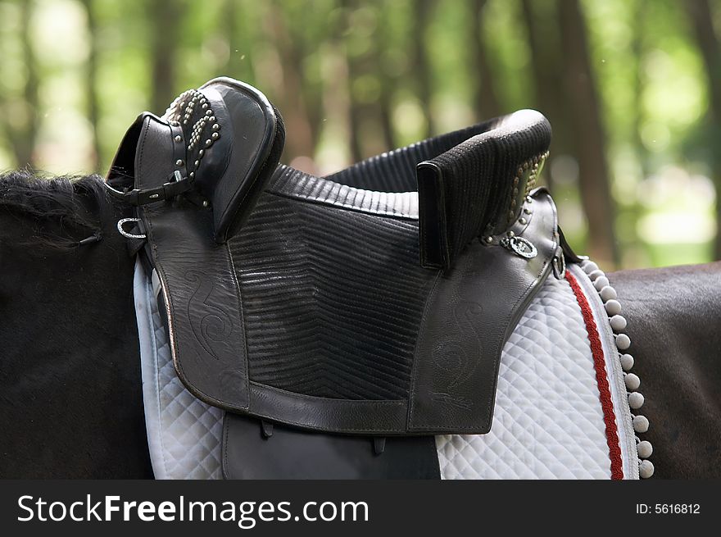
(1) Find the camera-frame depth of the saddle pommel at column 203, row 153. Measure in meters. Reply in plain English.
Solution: The saddle pommel at column 203, row 153 has a depth from the camera of 1.49m.
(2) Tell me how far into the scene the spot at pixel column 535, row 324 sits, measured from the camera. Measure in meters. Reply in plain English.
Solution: The photo places the spot at pixel column 535, row 324 at a depth of 1.54m.
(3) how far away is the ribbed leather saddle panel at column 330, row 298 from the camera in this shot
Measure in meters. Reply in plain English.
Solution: As far as I can tell, the ribbed leather saddle panel at column 330, row 298 is 1.46m from the camera.
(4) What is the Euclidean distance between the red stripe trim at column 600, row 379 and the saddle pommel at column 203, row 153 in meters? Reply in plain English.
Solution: The red stripe trim at column 600, row 379 and the saddle pommel at column 203, row 153 sit about 0.59m from each other.
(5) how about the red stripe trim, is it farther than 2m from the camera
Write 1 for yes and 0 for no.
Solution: 0
